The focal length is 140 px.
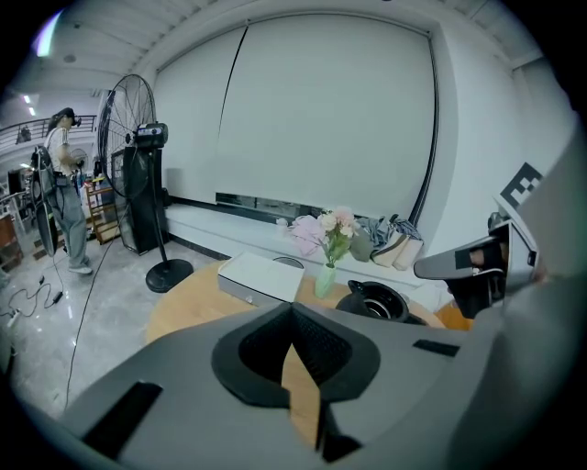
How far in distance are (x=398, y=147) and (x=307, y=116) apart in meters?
0.691

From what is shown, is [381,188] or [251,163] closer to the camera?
[381,188]

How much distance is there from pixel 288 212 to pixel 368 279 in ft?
2.996

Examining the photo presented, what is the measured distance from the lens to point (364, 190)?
0.927 meters

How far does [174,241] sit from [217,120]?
4.665ft

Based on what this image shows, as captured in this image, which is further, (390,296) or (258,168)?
(258,168)

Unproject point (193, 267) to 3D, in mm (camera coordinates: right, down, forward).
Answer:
(-907, 287, 1120)

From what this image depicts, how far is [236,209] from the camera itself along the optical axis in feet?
4.571

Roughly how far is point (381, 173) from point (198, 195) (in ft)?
5.561

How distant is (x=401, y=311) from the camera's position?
186 mm

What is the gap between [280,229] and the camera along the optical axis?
3.465 ft

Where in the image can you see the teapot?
[371, 302]

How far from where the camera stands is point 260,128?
906 millimetres

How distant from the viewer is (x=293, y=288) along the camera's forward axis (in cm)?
36.9

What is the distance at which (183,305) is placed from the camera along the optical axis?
332 mm

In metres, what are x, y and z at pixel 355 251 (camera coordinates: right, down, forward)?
(0.439, 0.104, 0.898)

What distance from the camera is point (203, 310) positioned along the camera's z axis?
332 millimetres

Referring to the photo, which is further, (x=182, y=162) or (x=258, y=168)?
(x=182, y=162)
